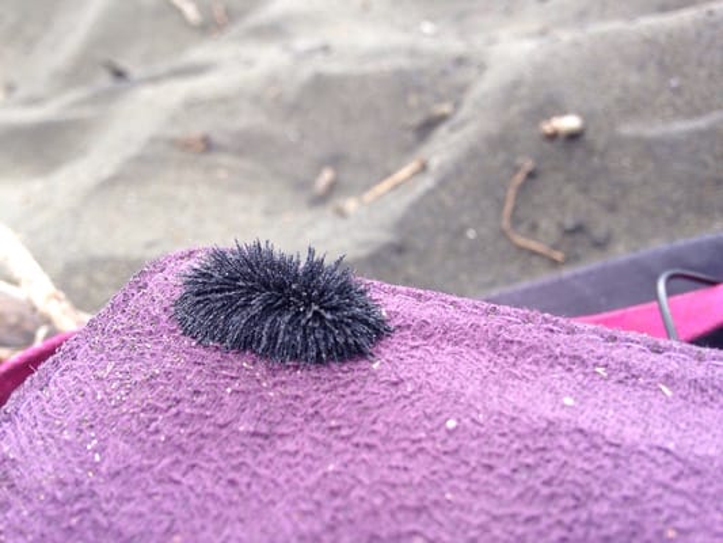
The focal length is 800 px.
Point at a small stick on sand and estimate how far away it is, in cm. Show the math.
Pixel: (509, 216)
Endpoints: (513, 175), (539, 254)
Size in the image = √((539 − 513)² + (254 − 175)²) = 83 px
Physical size ≈ 4.5 cm
Distance from the camera = focal length × physical size ÷ size in the image = 800 × 4.5 ÷ 83 = 43.4 cm
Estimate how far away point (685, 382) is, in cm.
23.7
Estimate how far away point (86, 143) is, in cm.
58.5
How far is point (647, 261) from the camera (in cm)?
36.4
